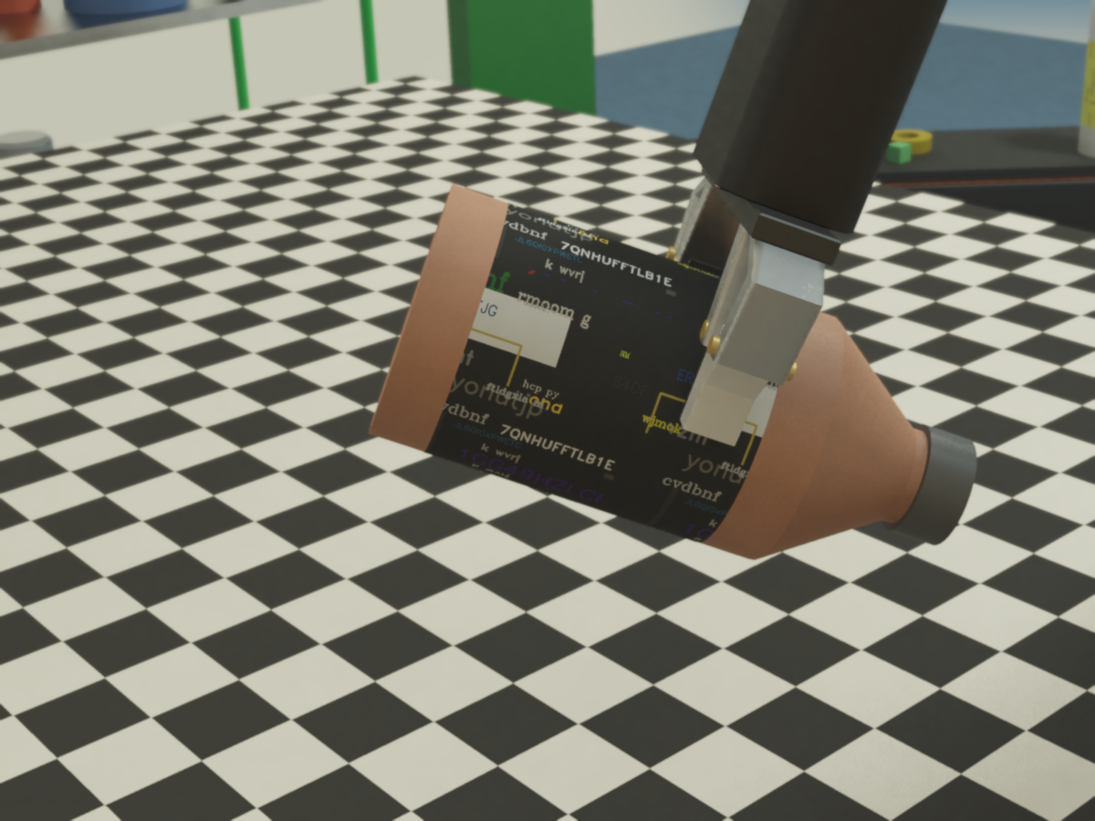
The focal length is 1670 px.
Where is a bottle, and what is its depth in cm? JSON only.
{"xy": [610, 382], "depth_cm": 40.2}
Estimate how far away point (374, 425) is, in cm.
41.7
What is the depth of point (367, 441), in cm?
69.4
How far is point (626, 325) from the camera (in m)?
0.40
